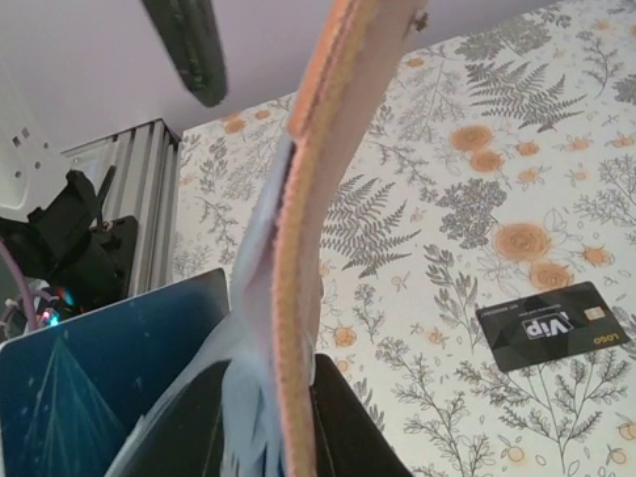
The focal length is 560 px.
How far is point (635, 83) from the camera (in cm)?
54.3
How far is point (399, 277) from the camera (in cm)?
47.0
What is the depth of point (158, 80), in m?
0.783
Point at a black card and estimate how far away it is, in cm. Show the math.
Location: (557, 324)
Endpoints: (487, 342), (609, 311)
Apparent size = √((609 − 487)² + (342 − 311)²) = 126 px
Actual size ≈ 8.5 cm
Depth = focal length × actual size / apparent size = 560 × 8.5 / 126 = 37.8 cm
